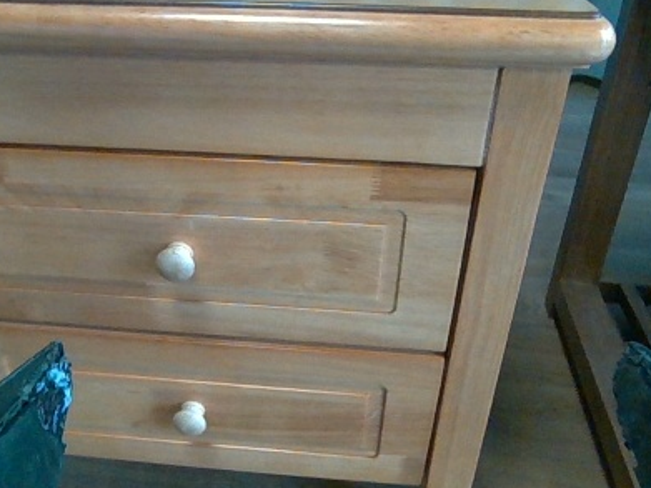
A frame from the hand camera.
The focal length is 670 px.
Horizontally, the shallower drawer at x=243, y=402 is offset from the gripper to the left.
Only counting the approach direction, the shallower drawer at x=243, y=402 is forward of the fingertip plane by 12 inches.
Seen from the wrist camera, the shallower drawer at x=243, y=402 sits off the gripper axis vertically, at 13 inches down.
